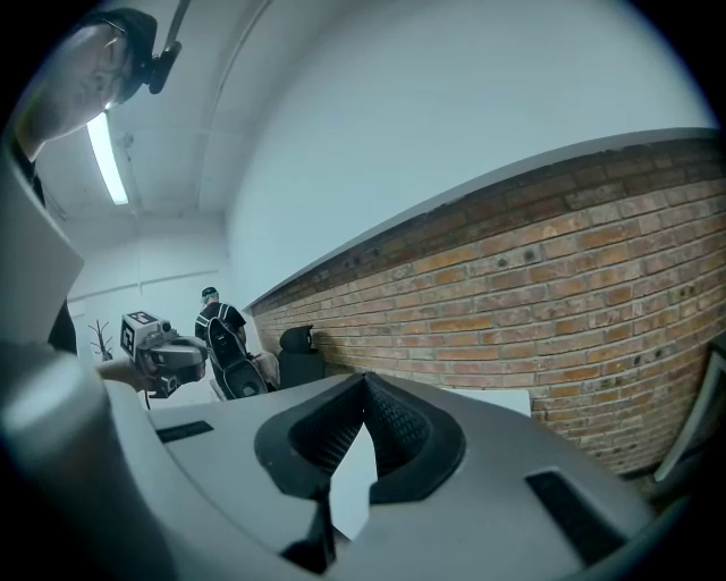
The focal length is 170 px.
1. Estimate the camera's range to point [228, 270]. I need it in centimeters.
238.7 centimeters.
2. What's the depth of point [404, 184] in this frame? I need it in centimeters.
45.6 centimeters.
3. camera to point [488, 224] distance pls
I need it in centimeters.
44.4 centimeters.
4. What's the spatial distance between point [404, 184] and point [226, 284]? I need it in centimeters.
301.4 centimeters.
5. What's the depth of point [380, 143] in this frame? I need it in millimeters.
467 millimeters.
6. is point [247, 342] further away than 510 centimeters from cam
No.
